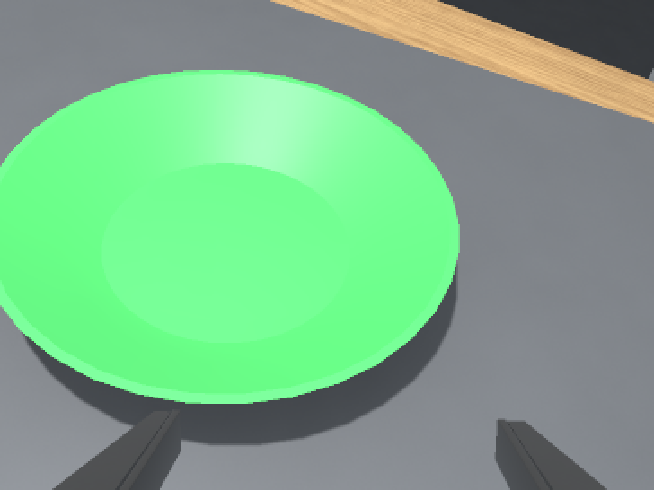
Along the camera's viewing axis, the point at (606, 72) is 36.8 centimetres out.
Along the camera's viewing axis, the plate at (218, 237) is 25.0 centimetres out.
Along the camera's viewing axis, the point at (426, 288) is 22.0 centimetres out.
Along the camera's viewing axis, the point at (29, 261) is 21.7 centimetres out.
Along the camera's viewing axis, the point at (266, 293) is 23.5 centimetres out.
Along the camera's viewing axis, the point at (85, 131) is 26.0 centimetres out.
